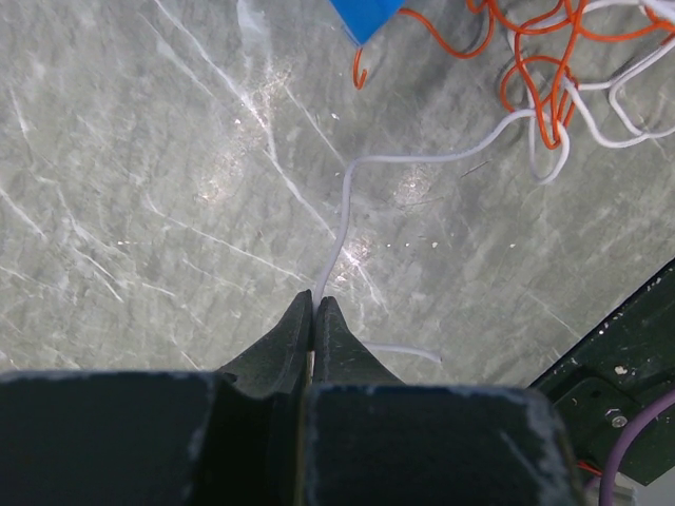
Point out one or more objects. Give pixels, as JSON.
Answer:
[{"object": "white cable", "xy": [346, 200]}]

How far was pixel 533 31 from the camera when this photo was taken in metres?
0.19

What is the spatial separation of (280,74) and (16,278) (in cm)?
20.5

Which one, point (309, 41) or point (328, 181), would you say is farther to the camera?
point (328, 181)

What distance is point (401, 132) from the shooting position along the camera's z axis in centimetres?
21.2

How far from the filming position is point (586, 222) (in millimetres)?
229

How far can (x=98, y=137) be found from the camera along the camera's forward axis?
0.22 m

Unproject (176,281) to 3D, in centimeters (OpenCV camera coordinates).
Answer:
(-9.7, 1.6, 25.0)

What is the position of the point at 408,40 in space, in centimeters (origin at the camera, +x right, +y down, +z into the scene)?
(3.5, -10.3, 19.6)

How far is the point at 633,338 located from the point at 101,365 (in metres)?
0.34

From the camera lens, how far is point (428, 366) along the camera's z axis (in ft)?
0.89

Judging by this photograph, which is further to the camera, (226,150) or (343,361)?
(226,150)

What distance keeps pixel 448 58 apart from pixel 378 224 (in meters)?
0.09

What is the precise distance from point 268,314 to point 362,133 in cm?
12.3

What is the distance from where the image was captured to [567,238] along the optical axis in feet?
0.77

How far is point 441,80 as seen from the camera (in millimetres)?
202

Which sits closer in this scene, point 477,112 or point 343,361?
point 343,361

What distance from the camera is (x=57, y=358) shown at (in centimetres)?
27.5
